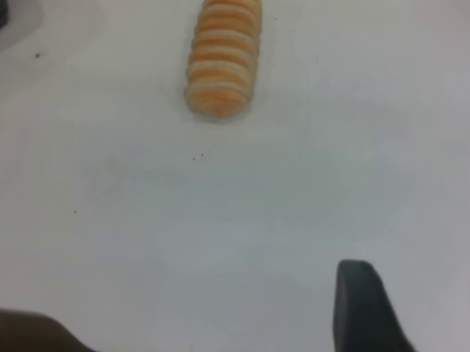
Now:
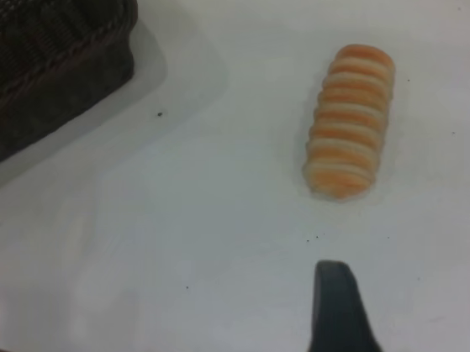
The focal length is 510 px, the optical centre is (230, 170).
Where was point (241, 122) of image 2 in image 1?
[123, 59]
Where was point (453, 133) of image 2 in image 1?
[316, 60]
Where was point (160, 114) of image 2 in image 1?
[38, 55]
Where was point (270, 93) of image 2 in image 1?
[150, 33]
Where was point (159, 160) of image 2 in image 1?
[40, 98]
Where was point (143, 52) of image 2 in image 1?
out of view
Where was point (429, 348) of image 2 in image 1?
[307, 238]
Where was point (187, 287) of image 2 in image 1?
[77, 212]
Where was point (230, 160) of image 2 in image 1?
[114, 93]
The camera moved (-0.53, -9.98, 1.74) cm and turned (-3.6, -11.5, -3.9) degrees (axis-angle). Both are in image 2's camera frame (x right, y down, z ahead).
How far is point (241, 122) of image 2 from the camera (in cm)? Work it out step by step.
Same point in image 1: (123, 59)
Lens distortion: small
With the camera's turn undone = (123, 59) rotated by (3.6, 11.5, 3.9) degrees = (235, 24)
Shift in y = 24 − 122 = -98 px
Pixels from centre = 24 − 170 = -146 px
Depth = (focal length × move down − pixels from centre × move ahead) / shift = (510 × (-9.98) − (-146) × 1.74) / (-98) = (-5089.8 − (-254.04)) / (-98) = -4835.76 / (-98) = 49.3 cm
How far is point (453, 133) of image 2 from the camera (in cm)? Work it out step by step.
Same point in image 1: (316, 60)
Lens distortion: small
With the camera's turn undone = (316, 60) rotated by (3.6, 11.5, 3.9) degrees = (438, 29)
Shift in y = 29 − 133 = -104 px
Pixels from centre = 29 − 170 = -141 px
Depth = (focal length × move down − pixels from centre × move ahead) / shift = (510 × (-9.98) − (-141) × 1.74) / (-104) = (-5089.8 − (-245.34)) / (-104) = -4844.46 / (-104) = 46.6 cm
